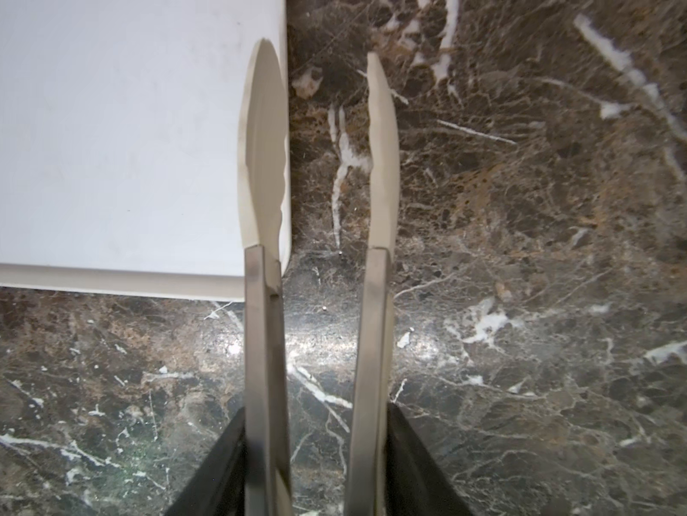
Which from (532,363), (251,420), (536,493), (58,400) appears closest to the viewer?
(251,420)

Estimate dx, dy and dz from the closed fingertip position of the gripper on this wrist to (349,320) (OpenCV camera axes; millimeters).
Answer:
(12, -14, 86)

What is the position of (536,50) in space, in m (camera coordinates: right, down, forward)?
(0.087, -0.089, 0.140)

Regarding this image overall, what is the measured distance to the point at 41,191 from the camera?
0.566 feet

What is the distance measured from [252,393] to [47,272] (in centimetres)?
21.9

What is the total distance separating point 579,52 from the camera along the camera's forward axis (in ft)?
0.456

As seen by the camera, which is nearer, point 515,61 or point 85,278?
point 515,61

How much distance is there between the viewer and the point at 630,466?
0.189 m

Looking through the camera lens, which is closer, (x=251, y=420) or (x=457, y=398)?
(x=251, y=420)

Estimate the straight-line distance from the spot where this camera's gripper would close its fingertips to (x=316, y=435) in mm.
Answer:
130

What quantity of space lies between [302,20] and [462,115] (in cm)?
9.2

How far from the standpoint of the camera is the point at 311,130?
154 mm

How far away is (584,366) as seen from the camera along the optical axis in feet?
0.576

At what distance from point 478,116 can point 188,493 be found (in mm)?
174

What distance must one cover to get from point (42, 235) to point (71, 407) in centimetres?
13.8

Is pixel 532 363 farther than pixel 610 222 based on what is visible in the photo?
Yes

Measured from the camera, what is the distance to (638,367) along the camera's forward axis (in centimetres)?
17.3

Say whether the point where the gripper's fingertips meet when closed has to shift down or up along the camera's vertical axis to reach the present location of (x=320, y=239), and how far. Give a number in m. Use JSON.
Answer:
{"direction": "up", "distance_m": 0.060}

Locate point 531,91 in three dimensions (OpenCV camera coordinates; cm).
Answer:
(8.8, -7.4, 14.4)

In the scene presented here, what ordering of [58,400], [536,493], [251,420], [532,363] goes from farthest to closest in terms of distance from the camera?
[58,400], [536,493], [532,363], [251,420]

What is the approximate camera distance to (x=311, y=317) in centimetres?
18.2

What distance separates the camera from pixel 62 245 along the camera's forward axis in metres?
0.181

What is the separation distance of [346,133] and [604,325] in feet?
0.556

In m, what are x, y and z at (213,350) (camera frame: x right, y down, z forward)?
(-0.091, 0.060, 0.195)

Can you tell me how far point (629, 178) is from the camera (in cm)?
15.0

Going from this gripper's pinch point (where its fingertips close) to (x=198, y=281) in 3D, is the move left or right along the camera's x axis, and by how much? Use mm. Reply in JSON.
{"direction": "left", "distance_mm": 84}

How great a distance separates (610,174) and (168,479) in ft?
1.166
